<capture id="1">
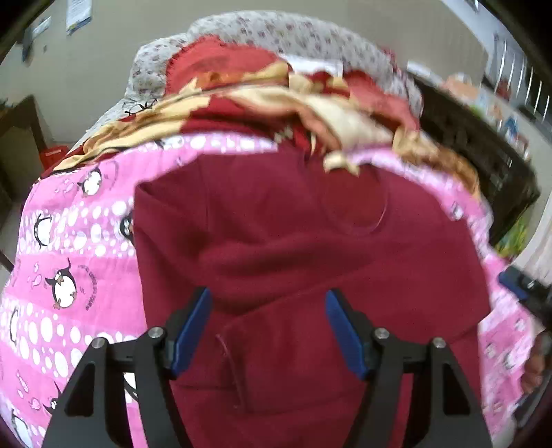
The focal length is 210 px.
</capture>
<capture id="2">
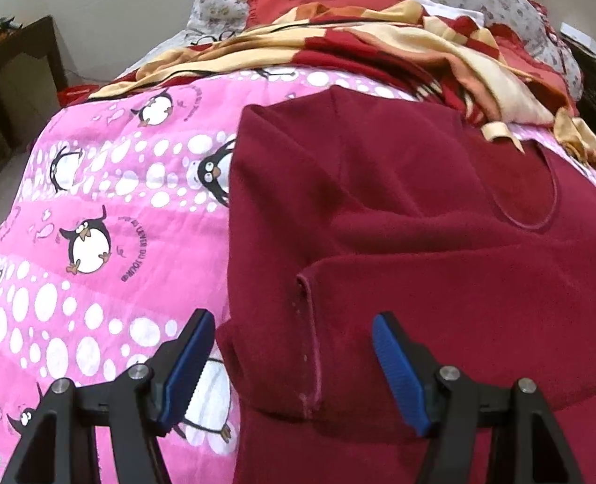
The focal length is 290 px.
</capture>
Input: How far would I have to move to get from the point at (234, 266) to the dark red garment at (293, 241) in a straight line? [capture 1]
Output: Approximately 55 millimetres.
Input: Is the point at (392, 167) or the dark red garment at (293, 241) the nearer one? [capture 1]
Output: The dark red garment at (293, 241).
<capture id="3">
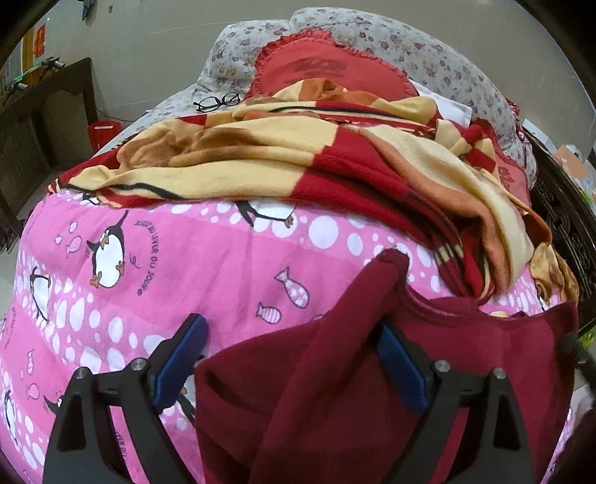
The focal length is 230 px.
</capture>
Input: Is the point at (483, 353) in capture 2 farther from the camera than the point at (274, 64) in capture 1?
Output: No.
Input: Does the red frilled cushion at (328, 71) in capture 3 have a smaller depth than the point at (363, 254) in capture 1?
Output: No.
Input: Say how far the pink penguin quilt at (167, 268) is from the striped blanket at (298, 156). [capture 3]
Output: Approximately 112 millimetres.
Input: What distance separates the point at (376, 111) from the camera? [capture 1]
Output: Approximately 308 millimetres.
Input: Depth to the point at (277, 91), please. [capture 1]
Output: Approximately 263 millimetres.
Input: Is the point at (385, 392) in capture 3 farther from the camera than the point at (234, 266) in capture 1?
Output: No.
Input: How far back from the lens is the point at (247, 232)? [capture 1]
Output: Approximately 182 millimetres.
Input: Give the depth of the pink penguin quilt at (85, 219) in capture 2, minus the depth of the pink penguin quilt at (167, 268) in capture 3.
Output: 47 millimetres.
